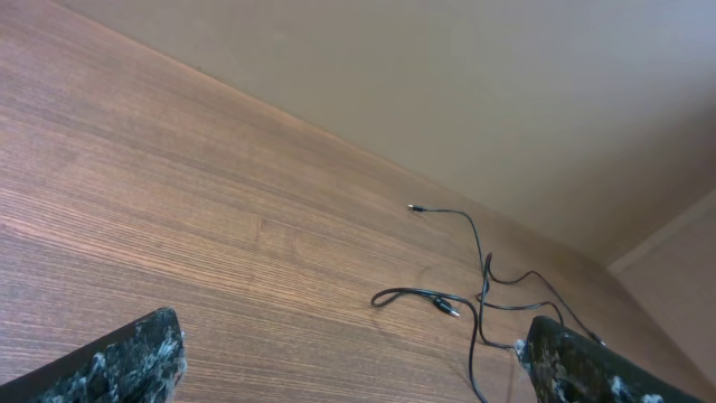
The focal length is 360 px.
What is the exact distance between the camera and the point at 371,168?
0.614 metres

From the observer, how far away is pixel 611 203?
0.832 m

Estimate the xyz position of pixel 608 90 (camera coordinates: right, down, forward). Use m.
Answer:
(0.450, -0.203, 0.647)

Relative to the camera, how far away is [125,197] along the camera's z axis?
0.297 meters

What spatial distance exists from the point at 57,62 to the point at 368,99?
0.405 metres

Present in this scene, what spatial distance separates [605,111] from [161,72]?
751mm

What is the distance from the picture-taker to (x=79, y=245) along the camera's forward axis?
0.246 metres

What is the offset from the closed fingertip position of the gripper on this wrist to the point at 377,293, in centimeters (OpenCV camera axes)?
(2.1, 6.1, 28.2)

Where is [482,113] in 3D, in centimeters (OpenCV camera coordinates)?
(22.3, -15.9, 64.8)

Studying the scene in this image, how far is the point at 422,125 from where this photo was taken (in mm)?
648

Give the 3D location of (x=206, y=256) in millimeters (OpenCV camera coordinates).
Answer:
(-125, 45, 297)

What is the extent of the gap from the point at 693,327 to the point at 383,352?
88.9 centimetres

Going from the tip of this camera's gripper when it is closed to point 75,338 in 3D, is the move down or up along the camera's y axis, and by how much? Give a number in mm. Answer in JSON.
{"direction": "down", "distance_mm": 44}

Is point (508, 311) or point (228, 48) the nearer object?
point (508, 311)

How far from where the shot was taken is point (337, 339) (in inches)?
12.04

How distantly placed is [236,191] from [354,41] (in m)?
0.310

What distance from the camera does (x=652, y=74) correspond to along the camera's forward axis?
0.637 meters

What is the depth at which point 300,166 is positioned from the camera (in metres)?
0.490

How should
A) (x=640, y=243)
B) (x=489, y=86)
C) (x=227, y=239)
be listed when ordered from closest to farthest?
(x=227, y=239) → (x=489, y=86) → (x=640, y=243)

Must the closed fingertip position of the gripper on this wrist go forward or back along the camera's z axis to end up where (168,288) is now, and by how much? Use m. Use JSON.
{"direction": "forward", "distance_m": 0.163}

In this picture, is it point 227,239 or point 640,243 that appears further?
point 640,243

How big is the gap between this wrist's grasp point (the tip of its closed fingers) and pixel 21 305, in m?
0.220

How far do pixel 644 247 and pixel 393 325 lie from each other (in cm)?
91.9

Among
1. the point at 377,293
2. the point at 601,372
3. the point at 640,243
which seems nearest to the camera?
the point at 601,372

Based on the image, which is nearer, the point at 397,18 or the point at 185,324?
the point at 185,324

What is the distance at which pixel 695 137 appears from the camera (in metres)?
0.738

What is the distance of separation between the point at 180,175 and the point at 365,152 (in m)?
0.356
